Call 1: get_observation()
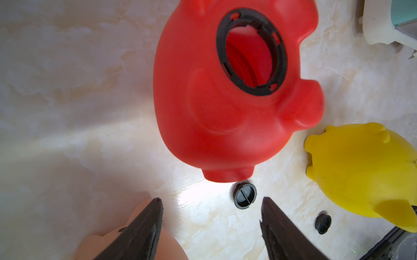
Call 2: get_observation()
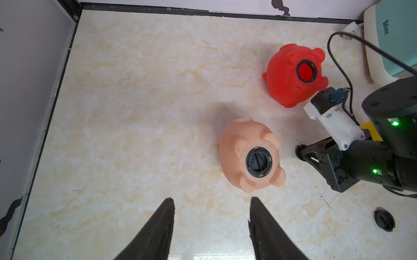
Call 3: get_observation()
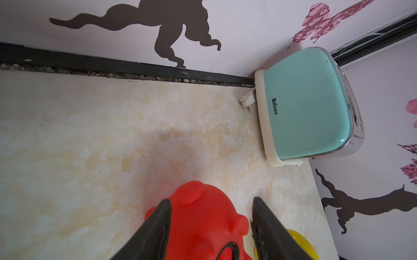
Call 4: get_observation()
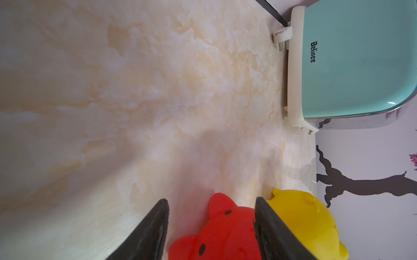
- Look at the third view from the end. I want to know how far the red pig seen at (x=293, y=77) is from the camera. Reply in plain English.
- 28.0 centimetres.
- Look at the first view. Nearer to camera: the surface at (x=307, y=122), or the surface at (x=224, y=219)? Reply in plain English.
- The surface at (x=307, y=122), by the look of it.
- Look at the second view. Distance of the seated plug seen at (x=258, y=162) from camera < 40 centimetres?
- yes
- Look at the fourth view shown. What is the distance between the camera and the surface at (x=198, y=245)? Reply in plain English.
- 12.2 centimetres.
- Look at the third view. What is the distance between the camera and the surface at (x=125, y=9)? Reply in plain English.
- 17.8 centimetres from the camera.
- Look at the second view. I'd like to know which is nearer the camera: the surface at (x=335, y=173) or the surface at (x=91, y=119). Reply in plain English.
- The surface at (x=335, y=173) is closest.
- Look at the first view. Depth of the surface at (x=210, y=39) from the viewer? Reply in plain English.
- Estimated at 6.6 centimetres.
